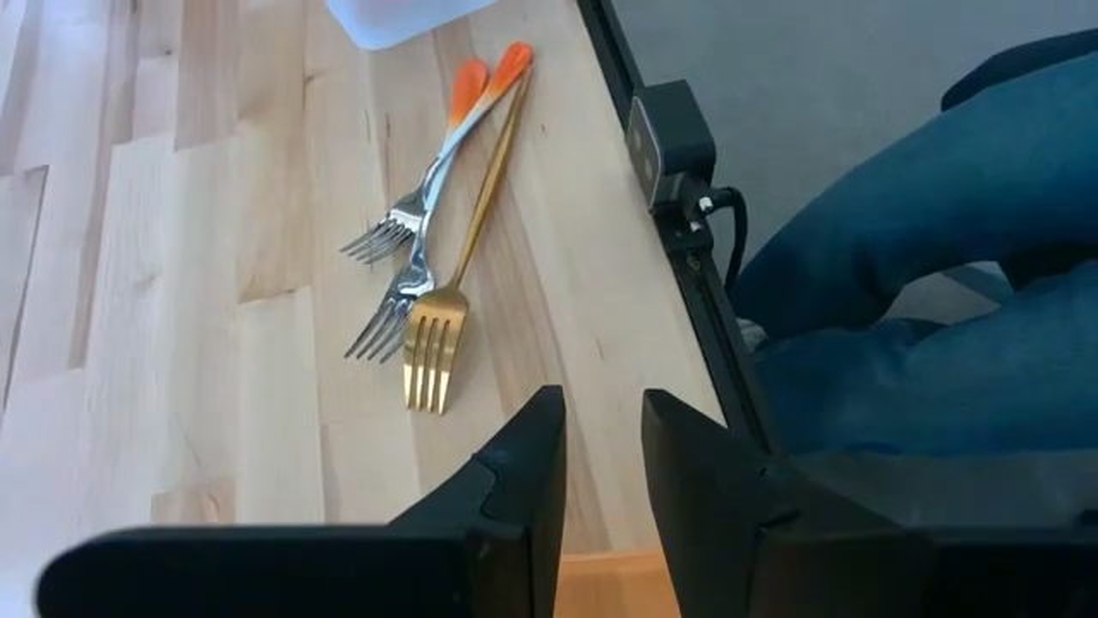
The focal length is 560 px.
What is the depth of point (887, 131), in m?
1.094
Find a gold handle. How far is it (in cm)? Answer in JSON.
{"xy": [498, 165], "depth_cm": 30.8}
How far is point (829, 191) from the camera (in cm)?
66.9
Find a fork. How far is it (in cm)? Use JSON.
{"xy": [402, 220], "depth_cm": 30.5}
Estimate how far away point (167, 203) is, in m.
0.334
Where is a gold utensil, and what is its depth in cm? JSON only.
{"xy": [436, 320], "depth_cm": 26.0}
